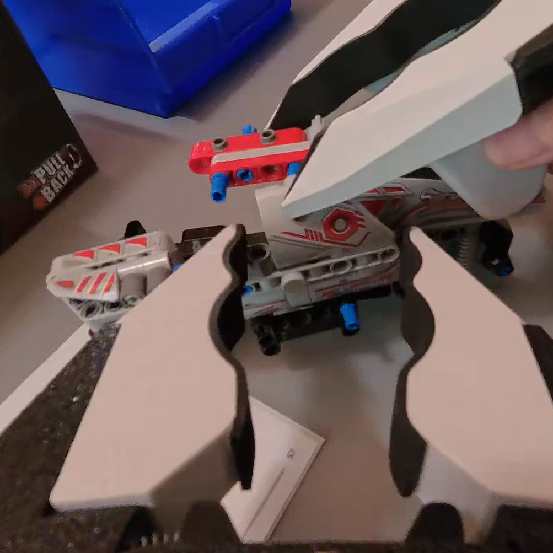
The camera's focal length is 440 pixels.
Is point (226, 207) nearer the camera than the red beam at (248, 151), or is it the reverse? The red beam at (248, 151)
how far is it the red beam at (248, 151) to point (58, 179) 17.6 centimetres
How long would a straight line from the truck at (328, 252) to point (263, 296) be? 2.9 centimetres
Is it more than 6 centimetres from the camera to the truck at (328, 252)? Yes
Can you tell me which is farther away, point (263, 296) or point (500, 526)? Point (263, 296)
